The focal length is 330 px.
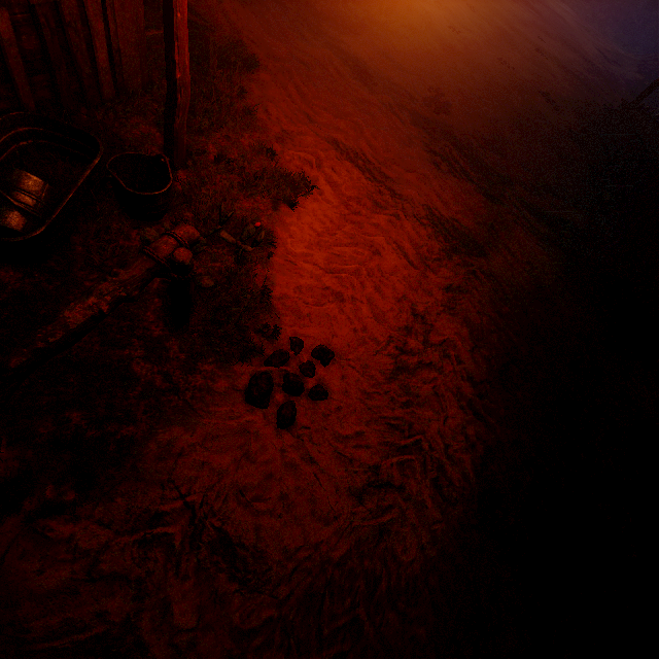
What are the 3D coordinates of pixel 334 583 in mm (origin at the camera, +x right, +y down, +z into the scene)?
(33, 1801, 2338)

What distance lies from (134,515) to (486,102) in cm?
1053

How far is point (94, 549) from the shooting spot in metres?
1.95

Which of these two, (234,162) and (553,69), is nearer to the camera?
(234,162)

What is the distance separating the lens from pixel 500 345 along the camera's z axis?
13.8ft

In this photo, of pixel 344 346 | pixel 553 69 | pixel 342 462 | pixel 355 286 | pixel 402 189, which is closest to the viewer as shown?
pixel 342 462

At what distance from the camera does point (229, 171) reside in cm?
378

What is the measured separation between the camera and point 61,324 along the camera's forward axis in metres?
1.62

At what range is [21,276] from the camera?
2.48 metres

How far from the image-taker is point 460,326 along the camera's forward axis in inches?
160

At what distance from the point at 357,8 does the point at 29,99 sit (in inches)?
298

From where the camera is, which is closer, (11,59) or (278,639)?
(278,639)

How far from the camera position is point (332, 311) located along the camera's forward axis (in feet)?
11.2

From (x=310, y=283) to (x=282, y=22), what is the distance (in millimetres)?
5673

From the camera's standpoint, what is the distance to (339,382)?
3.07m

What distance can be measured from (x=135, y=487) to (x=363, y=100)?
658 centimetres

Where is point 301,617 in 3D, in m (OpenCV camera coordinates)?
(-0.19, 1.91, 2.19)

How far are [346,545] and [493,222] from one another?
5.29 metres

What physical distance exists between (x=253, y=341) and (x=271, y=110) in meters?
3.60

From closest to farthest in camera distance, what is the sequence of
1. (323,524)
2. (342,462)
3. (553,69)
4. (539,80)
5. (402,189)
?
(323,524) < (342,462) < (402,189) < (539,80) < (553,69)

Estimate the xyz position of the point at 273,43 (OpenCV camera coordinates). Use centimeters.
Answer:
(-91, -463, 534)

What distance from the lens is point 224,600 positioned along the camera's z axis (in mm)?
2086

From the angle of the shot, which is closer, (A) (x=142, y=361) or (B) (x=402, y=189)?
(A) (x=142, y=361)
